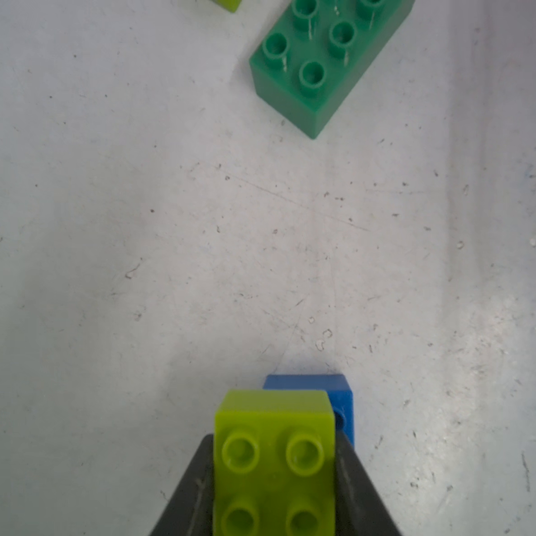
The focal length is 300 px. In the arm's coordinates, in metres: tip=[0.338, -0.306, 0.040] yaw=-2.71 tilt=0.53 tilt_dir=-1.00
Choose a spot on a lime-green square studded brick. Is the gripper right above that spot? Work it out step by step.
Lime-green square studded brick: pixel (273, 465)
Spot straight below the gripper: (272, 445)
Gap right in the image ~ 0.003 m
Gap up in the image ~ 0.006 m (measured parallel to the ground, though from here the point appears below the landing spot)
Image right, in the arm's axes = (cos(yaw), sin(yaw)) = (cos(-2.71), sin(-2.71)) = (-0.908, -0.418)
Image up, in the arm's axes = (-sin(yaw), cos(yaw)) = (0.418, -0.908)
Move = gap right * image right + gap up * image up = 0.003 * (-0.908, -0.418) + 0.006 * (0.418, -0.908) = (0.000, -0.007) m
Goal = tip + move = (0.338, -0.306) + (0.000, -0.007) = (0.338, -0.313) m
Length of the move = sqrt(0.000**2 + (-0.007)**2) = 0.007 m
Lined up (within 0.02 m)? 0.007 < 0.02, so yes
